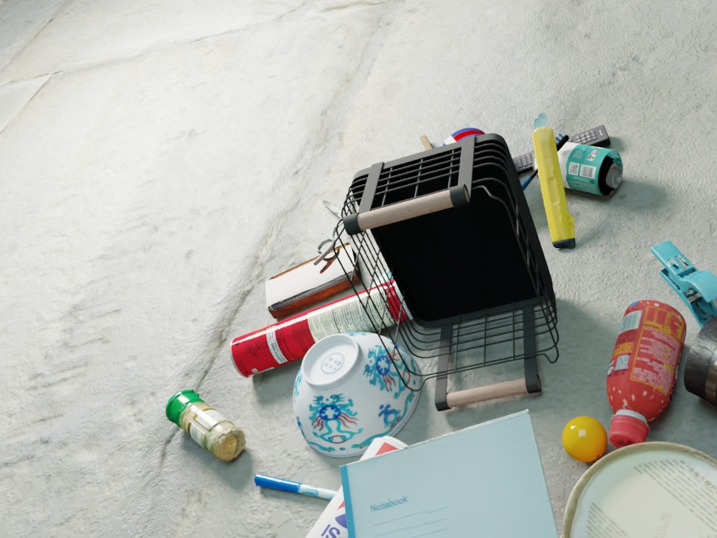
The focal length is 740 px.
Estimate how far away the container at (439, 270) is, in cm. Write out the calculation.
Edge pixels: (416, 153), (497, 400)
Actual span ≈ 25.3 cm
Apparent span = √((497 - 416)² + (400 - 153)²) = 260 px
Distance from the camera = focal length · actual span / apparent span = 740 · 25.3 / 260 = 72.0 cm
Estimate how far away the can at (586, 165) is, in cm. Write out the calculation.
Edge pixels: (560, 168), (623, 168)
Actual span ≈ 7.6 cm
Apparent span = 623 - 560 = 63 px
Distance from the camera = focal length · actual span / apparent span = 740 · 7.6 / 63 = 89.3 cm
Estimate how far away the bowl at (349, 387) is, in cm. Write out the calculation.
Edge pixels: (292, 394), (420, 394)
Actual span ≈ 13.4 cm
Apparent span = 420 - 292 = 128 px
Distance from the camera = focal length · actual span / apparent span = 740 · 13.4 / 128 = 77.5 cm
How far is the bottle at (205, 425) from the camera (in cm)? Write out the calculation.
Edge pixels: (171, 397), (241, 454)
Actual span ≈ 10.1 cm
Apparent span = √((241 - 171)² + (454 - 397)²) = 90 px
Distance from the camera = focal length · actual span / apparent span = 740 · 10.1 / 90 = 83.0 cm
